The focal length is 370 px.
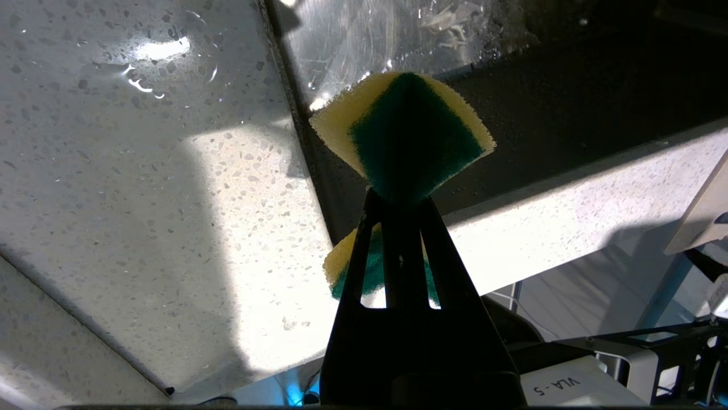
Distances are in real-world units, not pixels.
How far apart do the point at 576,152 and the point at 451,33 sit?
186 millimetres

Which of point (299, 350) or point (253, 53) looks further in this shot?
point (299, 350)

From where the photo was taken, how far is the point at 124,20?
138mm

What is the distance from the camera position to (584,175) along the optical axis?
28.3 centimetres

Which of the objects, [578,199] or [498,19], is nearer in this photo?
[578,199]

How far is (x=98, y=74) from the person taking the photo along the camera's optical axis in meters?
0.146

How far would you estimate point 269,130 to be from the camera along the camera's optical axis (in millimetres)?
180

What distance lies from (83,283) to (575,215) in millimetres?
345

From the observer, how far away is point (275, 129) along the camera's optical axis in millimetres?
181

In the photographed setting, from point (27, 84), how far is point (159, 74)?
0.154ft

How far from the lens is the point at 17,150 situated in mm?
153

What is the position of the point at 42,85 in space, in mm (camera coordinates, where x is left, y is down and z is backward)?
(125, -50, -143)

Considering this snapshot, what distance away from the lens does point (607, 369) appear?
0.487 meters

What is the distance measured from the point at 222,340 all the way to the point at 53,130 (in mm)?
168

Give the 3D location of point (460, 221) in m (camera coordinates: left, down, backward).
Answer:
(-0.070, 0.007, -0.269)

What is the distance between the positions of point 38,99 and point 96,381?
0.159 m

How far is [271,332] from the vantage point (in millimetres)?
272

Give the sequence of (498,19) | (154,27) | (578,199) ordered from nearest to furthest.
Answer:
1. (154,27)
2. (578,199)
3. (498,19)

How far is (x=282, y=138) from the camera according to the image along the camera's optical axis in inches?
7.28

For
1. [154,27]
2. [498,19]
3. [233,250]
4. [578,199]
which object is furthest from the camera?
[498,19]

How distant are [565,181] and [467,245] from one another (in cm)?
8.9

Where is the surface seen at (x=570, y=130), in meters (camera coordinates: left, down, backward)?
(-0.181, -0.072, -0.323)

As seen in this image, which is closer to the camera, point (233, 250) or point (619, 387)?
point (233, 250)
